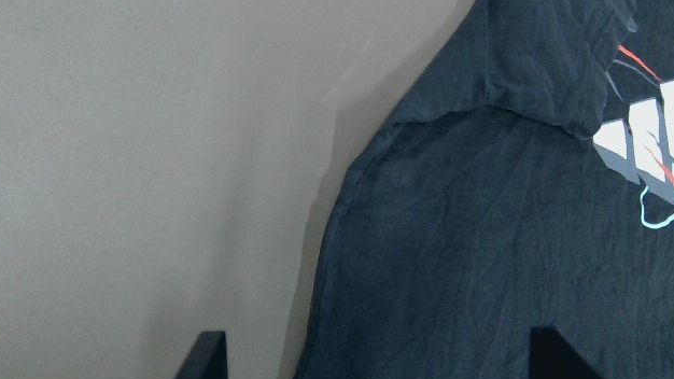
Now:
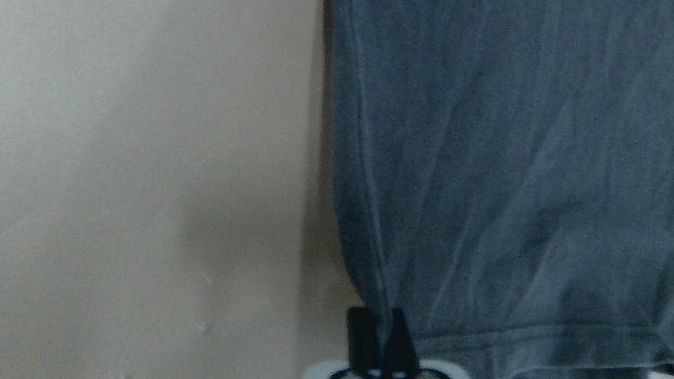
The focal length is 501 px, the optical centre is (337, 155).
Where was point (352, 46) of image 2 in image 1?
out of view
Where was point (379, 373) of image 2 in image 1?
out of view
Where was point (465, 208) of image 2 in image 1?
out of view
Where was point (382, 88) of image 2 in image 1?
out of view
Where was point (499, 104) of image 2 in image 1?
out of view
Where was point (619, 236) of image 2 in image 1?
out of view
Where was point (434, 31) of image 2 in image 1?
out of view
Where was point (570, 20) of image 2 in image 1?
out of view
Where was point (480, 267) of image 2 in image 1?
out of view
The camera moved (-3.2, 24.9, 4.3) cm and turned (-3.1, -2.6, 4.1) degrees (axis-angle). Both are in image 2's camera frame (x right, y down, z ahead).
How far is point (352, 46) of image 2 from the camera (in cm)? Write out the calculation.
Same point in image 1: out of view, so can't triangulate
Depth ~ 16.4 cm
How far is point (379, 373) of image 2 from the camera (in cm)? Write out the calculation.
Same point in image 1: out of view, so can't triangulate
Depth ~ 11.5 cm
